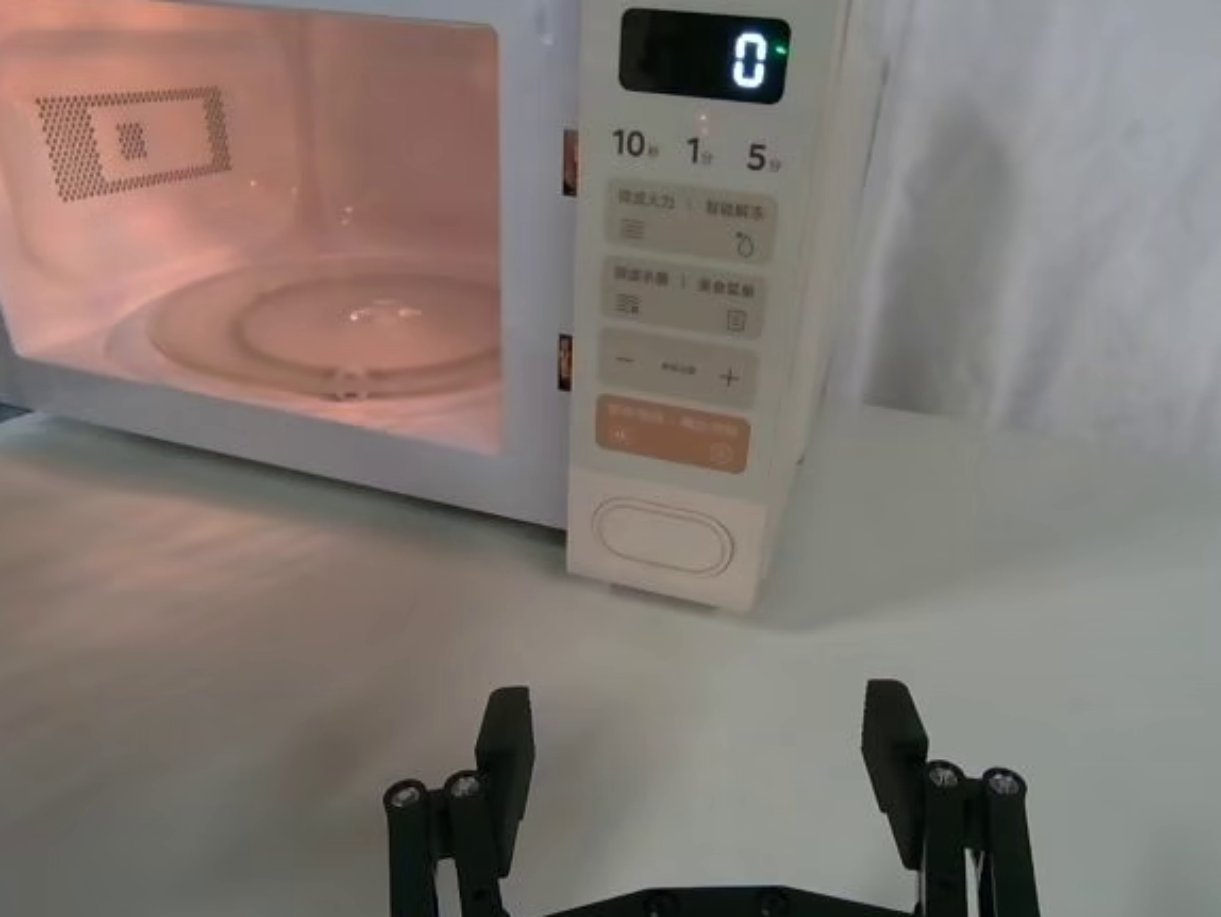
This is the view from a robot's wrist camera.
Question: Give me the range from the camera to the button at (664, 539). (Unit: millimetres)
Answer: approximately 336 millimetres

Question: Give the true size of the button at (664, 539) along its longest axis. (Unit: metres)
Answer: approximately 0.057 metres

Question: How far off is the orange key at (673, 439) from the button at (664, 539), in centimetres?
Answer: approximately 4.6 centimetres

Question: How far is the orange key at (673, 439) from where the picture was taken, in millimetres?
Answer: approximately 315 millimetres

